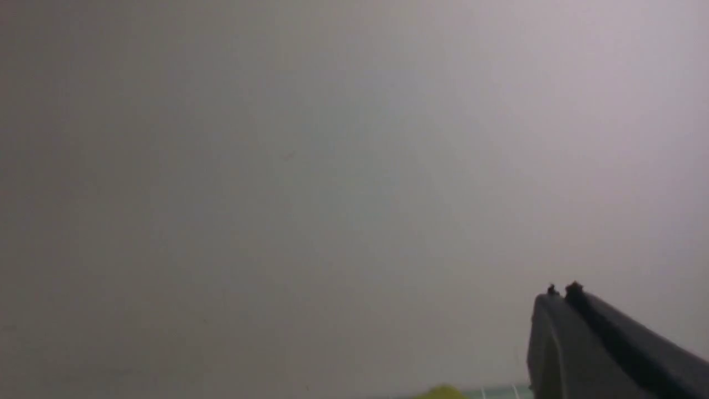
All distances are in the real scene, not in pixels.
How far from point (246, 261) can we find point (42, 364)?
27.2 cm

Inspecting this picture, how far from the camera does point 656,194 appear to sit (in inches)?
23.24

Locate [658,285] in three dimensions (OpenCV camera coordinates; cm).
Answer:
(37.9, 10.7, 62.2)

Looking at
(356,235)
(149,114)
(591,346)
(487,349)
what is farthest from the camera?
(487,349)

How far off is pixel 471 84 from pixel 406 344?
1.055 ft

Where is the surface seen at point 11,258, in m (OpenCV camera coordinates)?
(-0.378, 0.065, 0.565)

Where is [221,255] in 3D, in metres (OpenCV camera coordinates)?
(-0.151, 0.064, 0.578)

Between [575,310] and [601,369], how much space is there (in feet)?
0.058

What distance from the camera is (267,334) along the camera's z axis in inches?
23.91

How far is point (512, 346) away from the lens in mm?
636

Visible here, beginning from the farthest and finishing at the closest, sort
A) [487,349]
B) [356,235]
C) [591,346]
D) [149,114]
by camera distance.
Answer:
1. [487,349]
2. [356,235]
3. [149,114]
4. [591,346]

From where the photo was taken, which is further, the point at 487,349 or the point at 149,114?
the point at 487,349

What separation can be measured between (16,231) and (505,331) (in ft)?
1.888

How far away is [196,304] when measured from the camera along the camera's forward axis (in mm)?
591

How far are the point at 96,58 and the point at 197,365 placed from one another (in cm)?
36.1

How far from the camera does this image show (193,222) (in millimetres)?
567

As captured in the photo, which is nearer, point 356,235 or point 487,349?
point 356,235

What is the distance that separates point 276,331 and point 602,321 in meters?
0.550

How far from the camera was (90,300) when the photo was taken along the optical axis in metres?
0.581

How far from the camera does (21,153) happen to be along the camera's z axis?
0.539 meters

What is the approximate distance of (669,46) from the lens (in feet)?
1.801

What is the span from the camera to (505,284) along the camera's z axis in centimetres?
61.0

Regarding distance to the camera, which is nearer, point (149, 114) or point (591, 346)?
point (591, 346)
